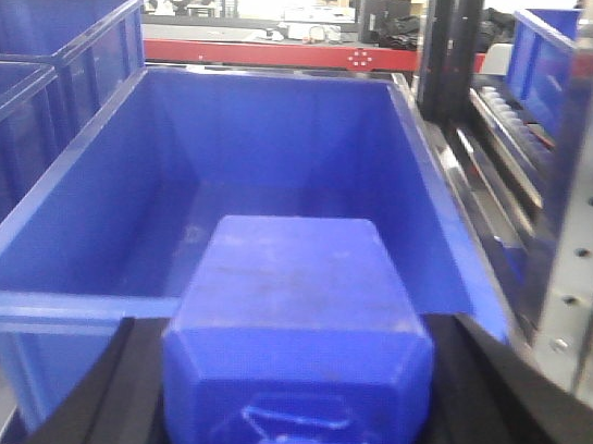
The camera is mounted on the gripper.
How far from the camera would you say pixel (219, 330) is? 77 millimeters
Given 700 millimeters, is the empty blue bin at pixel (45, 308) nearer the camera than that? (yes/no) Yes
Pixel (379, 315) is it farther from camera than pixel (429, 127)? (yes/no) No
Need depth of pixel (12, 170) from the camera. 636 millimeters
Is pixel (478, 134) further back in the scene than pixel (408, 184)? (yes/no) Yes
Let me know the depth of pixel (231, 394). 73 millimeters
